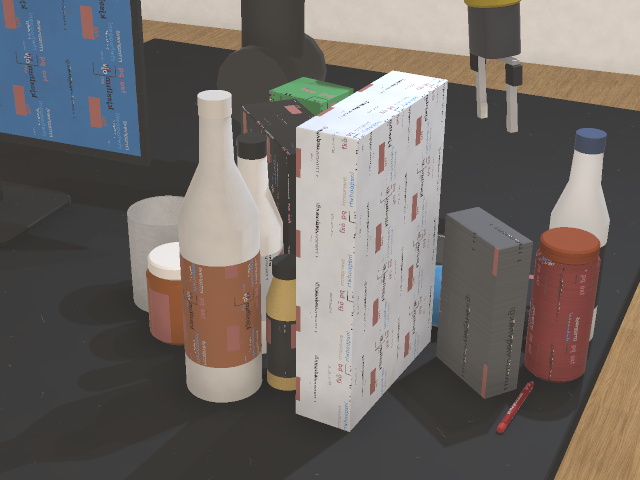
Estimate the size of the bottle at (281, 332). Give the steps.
Actual span ≈ 13.9 cm
Opposite edges: (281, 255), (281, 389)
Span in the image = 389 - 255 = 134 px
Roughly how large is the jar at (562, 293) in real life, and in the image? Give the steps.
Actual span ≈ 15.7 cm
Opposite edges: (550, 381), (572, 228)
Span in the image = √((572 - 550)² + (381 - 228)²) = 155 px
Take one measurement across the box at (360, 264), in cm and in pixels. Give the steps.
Actual span ≈ 32.6 cm
Opposite edges: (350, 430), (373, 82)
Span in the image = √((373 - 350)² + (430 - 82)²) = 349 px
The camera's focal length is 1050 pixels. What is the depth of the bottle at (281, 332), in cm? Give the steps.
Distance from the camera = focal length · actual span / span in the image = 1050 · 13.9 / 134 = 108.9 cm
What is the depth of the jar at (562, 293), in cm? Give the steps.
Distance from the camera = focal length · actual span / span in the image = 1050 · 15.7 / 155 = 106.4 cm
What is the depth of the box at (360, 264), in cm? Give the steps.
Distance from the camera = focal length · actual span / span in the image = 1050 · 32.6 / 349 = 98.1 cm
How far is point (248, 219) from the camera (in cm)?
95.8
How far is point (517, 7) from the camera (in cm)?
121.5
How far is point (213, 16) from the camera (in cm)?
478.1
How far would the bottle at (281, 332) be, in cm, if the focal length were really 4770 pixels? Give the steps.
Distance from the camera = focal length · actual span / span in the image = 4770 · 13.9 / 134 = 494.8 cm
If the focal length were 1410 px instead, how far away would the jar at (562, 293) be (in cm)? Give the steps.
Distance from the camera = focal length · actual span / span in the image = 1410 · 15.7 / 155 = 142.8 cm
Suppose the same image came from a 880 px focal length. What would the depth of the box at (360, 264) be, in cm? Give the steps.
Distance from the camera = focal length · actual span / span in the image = 880 · 32.6 / 349 = 82.2 cm
